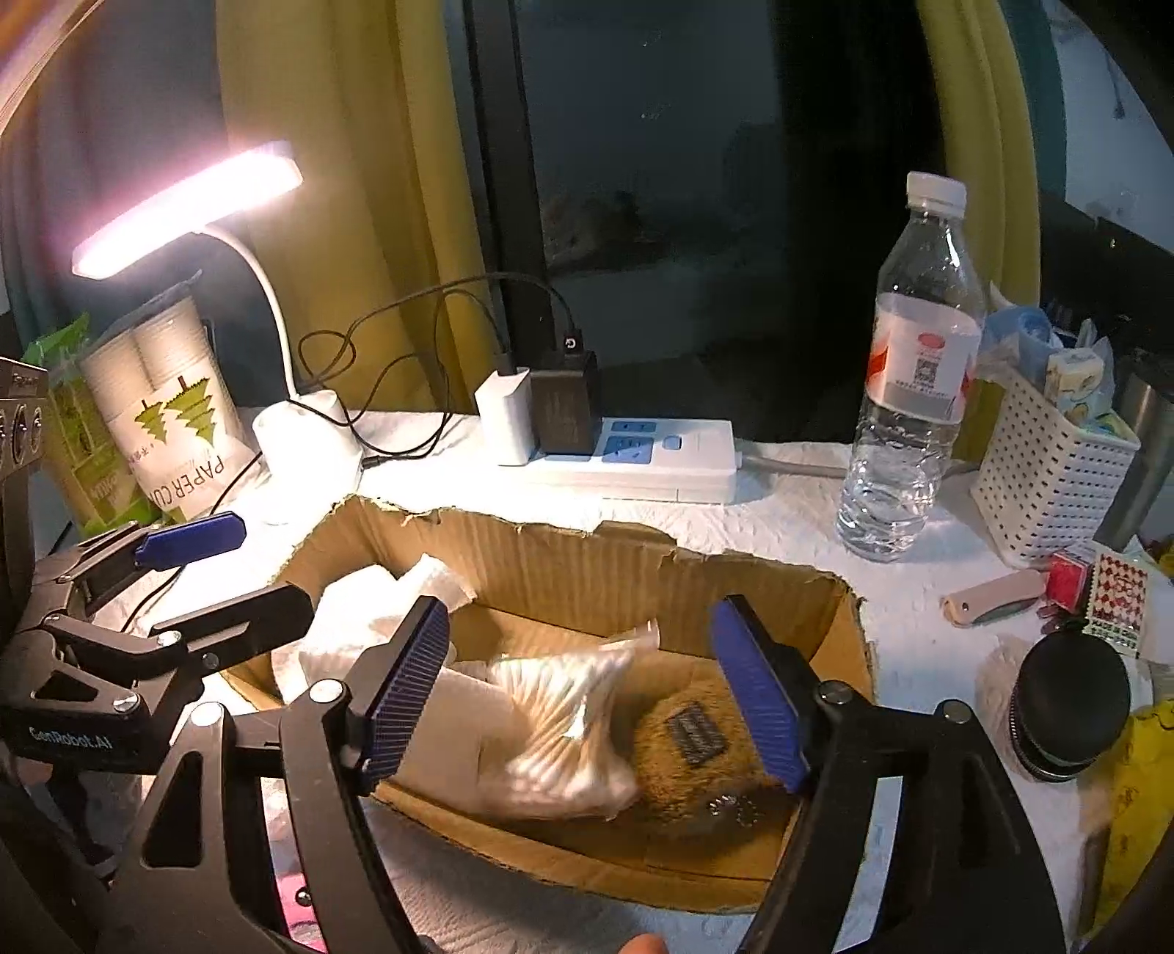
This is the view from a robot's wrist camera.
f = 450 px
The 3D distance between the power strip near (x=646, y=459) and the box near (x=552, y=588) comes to 13.1 centimeters.
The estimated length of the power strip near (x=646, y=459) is 14.1 centimeters.
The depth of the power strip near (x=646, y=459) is 31.2 centimeters.
